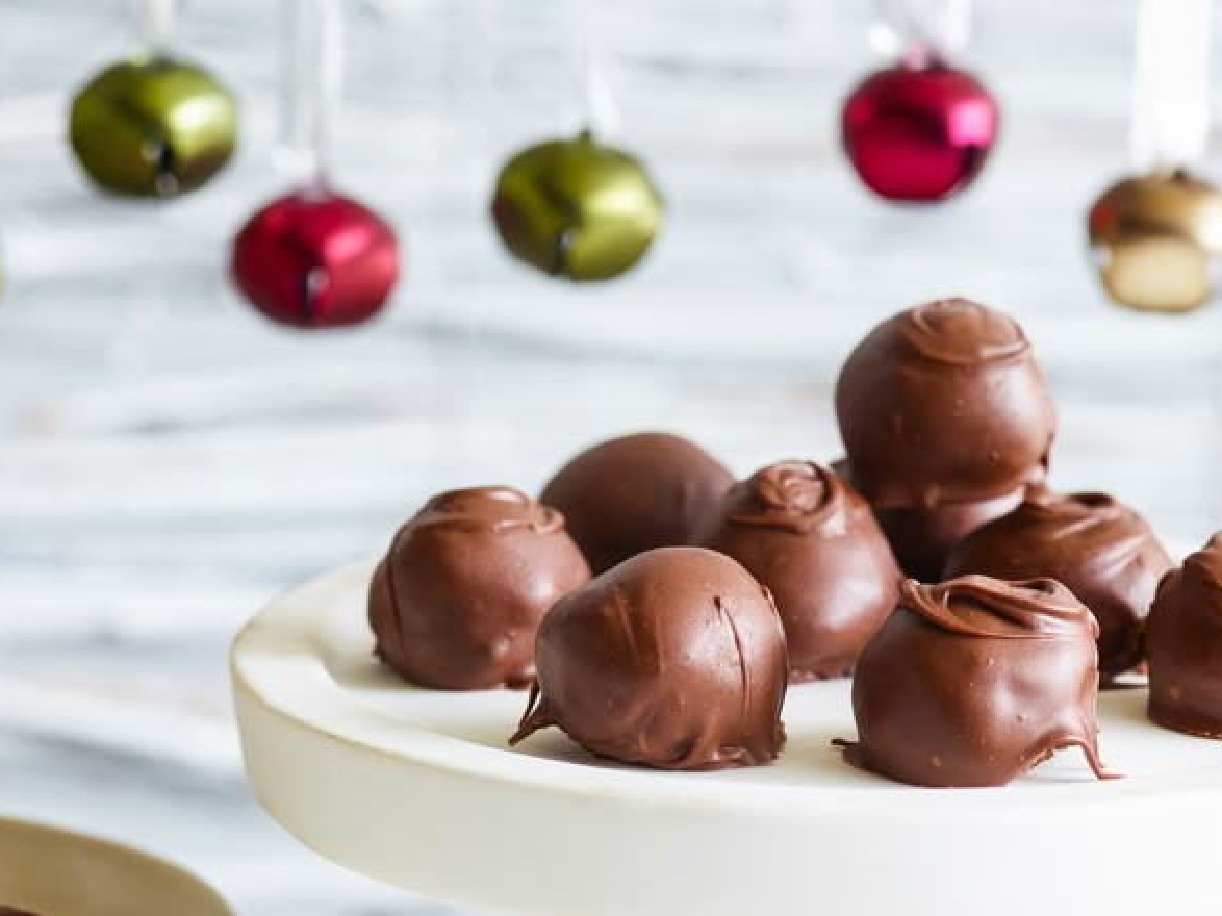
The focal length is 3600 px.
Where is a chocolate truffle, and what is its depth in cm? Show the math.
Location: (665, 665)
Edge pixels: (540, 669), (785, 660)
Size in pixels = sqrt((785 - 540)**2 + (669 - 660)**2) = 245 px
Real size ~ 3.5 cm
Distance = focal length * real size / size in pixels = 3600 * 3.5 / 245 = 51.4 cm
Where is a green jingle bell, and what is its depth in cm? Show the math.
Location: (577, 209)
Edge pixels: (496, 194), (660, 223)
Size in pixels = sqrt((660 - 496)**2 + (223 - 194)**2) = 167 px
Real size ~ 2.9 cm
Distance = focal length * real size / size in pixels = 3600 * 2.9 / 167 = 62.5 cm
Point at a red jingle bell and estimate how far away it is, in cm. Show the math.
Location: (315, 261)
Edge pixels: (232, 257), (398, 263)
Size in pixels = sqrt((398 - 232)**2 + (263 - 257)**2) = 166 px
Real size ~ 2.8 cm
Distance = focal length * real size / size in pixels = 3600 * 2.8 / 166 = 60.7 cm
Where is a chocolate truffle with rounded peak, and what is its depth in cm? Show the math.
Location: (977, 683)
Edge pixels: (844, 744), (1096, 642)
Size in pixels = sqrt((1096 - 844)**2 + (744 - 642)**2) = 272 px
Real size ~ 3.8 cm
Distance = focal length * real size / size in pixels = 3600 * 3.8 / 272 = 50.3 cm
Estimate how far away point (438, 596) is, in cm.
54.8
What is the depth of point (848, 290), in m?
0.838
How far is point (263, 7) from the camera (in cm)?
82.5
